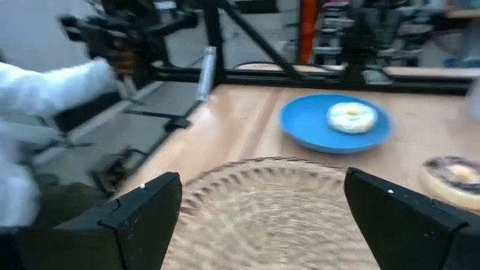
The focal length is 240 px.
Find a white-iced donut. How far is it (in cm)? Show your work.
Location: (352, 116)
Edge pixels: (327, 117), (376, 117)
Size in the image = 376 - 327 = 49 px
Physical size: about 8.4 cm
Depth = focal length * physical size / size in the image = 240 * 8.4 / 49 = 41.1 cm
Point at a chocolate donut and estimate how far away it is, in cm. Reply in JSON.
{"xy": [451, 172], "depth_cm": 31.2}
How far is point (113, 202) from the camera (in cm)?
7.1
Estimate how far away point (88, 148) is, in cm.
211.5
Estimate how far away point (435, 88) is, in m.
0.542
